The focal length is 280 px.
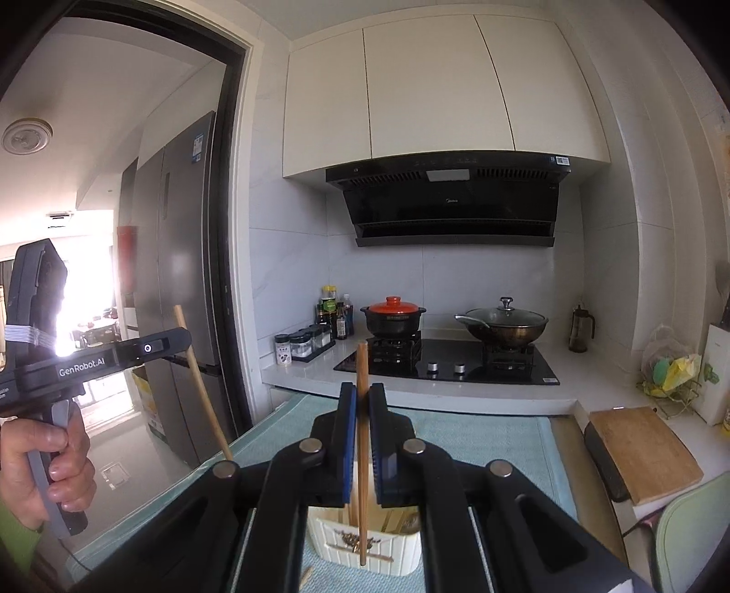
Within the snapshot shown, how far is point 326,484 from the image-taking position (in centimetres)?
6.8

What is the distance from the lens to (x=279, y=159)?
97.5 cm

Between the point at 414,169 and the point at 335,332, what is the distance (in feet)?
2.651

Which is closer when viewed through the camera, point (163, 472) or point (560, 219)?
point (560, 219)

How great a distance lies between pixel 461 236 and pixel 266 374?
3.093ft

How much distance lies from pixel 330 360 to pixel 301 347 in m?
0.118

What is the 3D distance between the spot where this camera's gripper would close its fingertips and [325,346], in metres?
1.063

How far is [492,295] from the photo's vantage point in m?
1.165

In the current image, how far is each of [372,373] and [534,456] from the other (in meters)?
0.562

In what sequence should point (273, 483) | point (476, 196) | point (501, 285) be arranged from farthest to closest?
point (501, 285), point (476, 196), point (273, 483)

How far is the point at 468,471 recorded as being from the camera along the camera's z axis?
0.068m

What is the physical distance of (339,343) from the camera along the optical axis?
1.261 m

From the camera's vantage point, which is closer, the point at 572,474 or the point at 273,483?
the point at 273,483

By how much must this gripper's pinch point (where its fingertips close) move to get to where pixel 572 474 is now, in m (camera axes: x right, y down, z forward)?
(0.448, 0.301, 0.263)

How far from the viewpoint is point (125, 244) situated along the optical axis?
3.886ft

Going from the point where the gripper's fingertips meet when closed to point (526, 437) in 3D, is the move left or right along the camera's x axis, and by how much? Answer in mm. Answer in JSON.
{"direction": "right", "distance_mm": 409}

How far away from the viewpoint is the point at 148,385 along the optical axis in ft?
4.582

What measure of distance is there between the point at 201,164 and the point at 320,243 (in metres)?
0.683

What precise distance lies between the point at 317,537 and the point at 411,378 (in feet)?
2.001

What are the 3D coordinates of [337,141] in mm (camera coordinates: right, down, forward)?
(-87, -653, 902)

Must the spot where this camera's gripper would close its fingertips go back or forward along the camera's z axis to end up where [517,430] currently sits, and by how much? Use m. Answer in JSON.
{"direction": "forward", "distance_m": 0.464}

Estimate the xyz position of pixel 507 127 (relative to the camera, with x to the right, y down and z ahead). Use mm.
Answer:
(486, -623, 678)

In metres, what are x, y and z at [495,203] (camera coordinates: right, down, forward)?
(0.524, -0.436, 0.937)

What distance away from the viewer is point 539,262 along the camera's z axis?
105.4 cm

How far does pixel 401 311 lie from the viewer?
999 mm

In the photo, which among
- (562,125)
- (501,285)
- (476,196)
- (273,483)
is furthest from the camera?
(501,285)
